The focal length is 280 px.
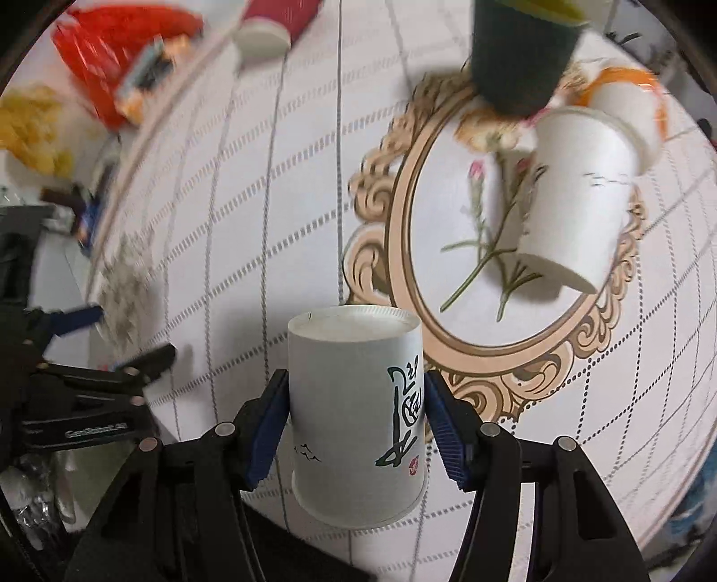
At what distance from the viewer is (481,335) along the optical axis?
165mm

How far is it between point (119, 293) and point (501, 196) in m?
0.428

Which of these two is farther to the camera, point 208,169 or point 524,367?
point 208,169

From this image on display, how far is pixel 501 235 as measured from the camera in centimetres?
16.3

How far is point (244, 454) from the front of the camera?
0.068m

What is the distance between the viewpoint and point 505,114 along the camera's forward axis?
0.150 meters

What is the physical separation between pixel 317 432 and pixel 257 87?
326mm

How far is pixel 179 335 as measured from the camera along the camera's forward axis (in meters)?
0.230

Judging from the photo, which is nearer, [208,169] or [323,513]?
[323,513]

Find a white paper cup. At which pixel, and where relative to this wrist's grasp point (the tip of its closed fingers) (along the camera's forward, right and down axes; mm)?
[353,403], offset (-40, -2, -3)

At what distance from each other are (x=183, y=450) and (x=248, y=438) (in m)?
0.024

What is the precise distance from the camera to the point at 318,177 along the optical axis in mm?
199

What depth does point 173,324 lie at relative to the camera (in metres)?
0.233

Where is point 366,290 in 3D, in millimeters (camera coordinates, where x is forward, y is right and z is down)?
(188, 7, -9)

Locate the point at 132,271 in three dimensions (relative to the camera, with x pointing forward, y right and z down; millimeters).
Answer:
(256, -274, -40)

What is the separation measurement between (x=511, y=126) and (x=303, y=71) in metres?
0.209

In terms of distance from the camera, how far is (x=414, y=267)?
179 mm

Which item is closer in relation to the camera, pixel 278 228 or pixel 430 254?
pixel 430 254
